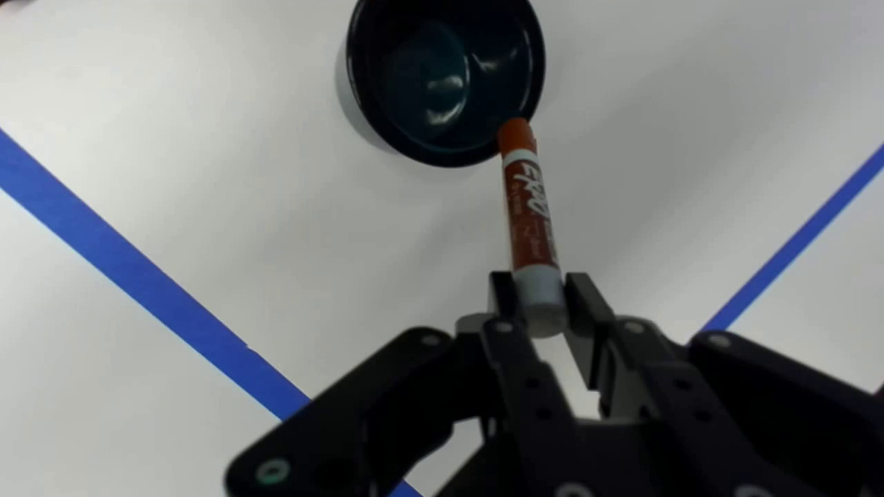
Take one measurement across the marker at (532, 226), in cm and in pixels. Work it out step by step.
Actual size: about 1.4 cm
Endpoints: (510, 231), (550, 224)
Size in pixels = sqrt((550 - 510)^2 + (231 - 224)^2) = 41 px
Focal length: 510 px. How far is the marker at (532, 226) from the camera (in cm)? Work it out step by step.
Depth = focal length * actual size / size in pixels = 510 * 1.4 / 41 = 17.4 cm
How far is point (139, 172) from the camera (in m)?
0.30
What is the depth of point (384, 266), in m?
0.35
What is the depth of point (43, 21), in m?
0.27
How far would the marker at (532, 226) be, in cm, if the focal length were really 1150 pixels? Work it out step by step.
Depth = focal length * actual size / size in pixels = 1150 * 1.4 / 41 = 39.3 cm
